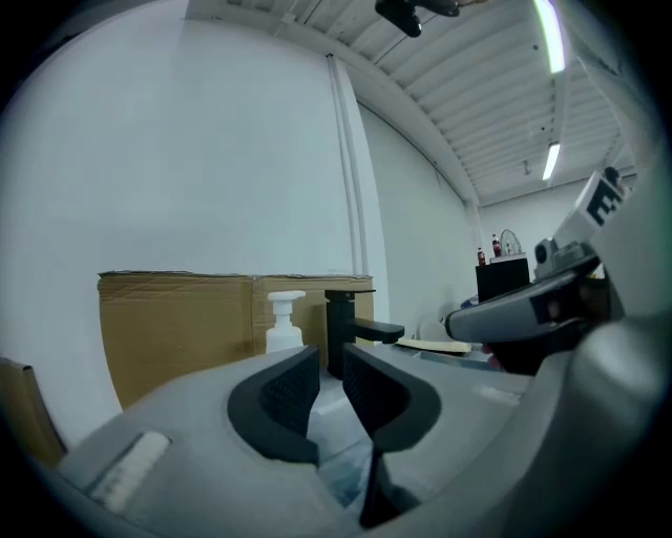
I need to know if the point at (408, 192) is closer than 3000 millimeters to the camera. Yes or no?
yes
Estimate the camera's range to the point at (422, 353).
around 333 millimeters
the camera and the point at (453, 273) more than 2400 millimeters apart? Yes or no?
no
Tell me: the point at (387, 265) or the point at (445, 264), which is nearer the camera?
the point at (387, 265)
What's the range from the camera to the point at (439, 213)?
around 1601 millimeters
